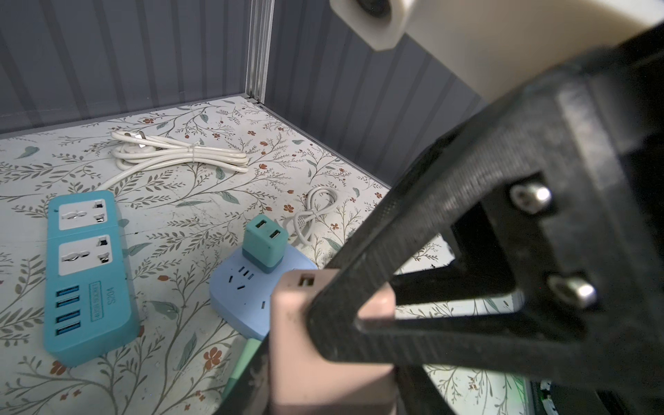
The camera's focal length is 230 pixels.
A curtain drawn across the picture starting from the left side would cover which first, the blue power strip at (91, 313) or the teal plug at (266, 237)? the blue power strip
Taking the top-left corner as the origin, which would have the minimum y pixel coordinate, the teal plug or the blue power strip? the teal plug
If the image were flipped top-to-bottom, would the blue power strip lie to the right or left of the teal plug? left
